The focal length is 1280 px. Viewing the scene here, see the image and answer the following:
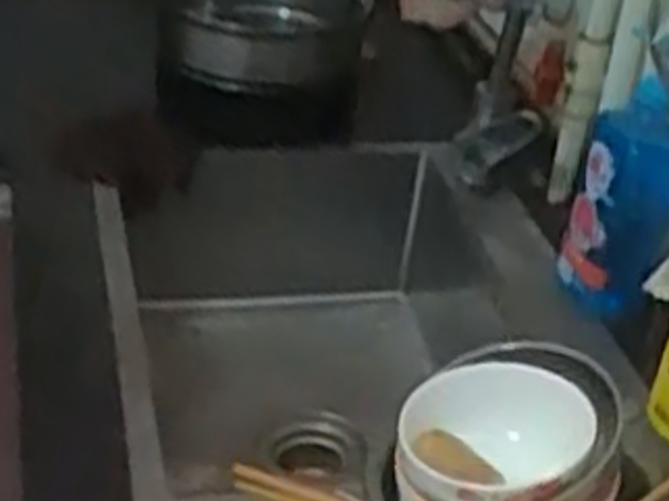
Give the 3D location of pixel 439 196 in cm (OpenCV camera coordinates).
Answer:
(11.5, -5.9, 140.3)

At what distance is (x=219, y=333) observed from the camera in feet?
4.858

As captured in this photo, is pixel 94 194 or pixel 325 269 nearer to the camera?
pixel 94 194

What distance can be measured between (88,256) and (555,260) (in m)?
0.452

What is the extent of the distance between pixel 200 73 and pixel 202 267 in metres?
0.225

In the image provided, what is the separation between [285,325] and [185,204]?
18.1cm

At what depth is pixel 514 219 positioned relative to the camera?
4.346ft

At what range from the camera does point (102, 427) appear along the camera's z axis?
1.011m

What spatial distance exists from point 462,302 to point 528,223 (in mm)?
165

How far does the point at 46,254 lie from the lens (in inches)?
48.24

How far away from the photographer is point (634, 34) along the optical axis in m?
1.170

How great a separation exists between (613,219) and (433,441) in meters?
0.422

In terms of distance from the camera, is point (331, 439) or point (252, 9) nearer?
point (331, 439)

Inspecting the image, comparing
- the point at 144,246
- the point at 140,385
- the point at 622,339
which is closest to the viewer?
the point at 140,385

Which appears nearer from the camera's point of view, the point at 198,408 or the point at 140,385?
the point at 140,385

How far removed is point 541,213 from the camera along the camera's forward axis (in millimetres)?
1417

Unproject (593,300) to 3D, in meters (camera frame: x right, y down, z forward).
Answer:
(0.246, 0.047, 1.206)

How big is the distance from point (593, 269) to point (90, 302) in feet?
1.508

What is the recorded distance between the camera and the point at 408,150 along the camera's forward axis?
4.779ft

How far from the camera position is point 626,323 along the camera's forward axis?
1.193 m

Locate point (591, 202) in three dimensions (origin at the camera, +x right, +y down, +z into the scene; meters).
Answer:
(0.244, -0.046, 1.207)

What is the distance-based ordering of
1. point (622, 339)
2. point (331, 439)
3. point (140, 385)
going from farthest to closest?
point (331, 439) > point (622, 339) > point (140, 385)

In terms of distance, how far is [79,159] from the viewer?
1.383m
